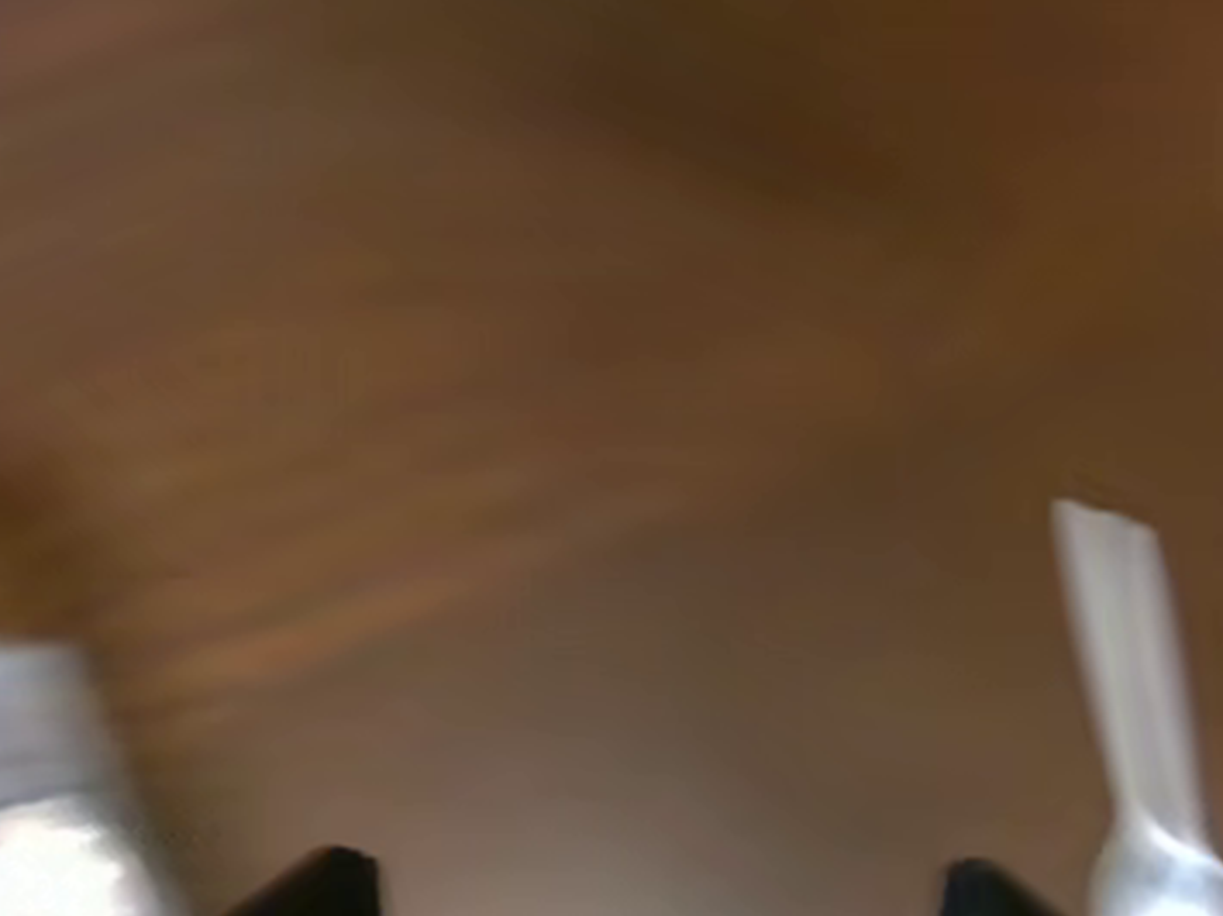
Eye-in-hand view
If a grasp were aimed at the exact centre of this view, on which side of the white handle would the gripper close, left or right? Left.
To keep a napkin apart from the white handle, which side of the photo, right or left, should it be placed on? Left.
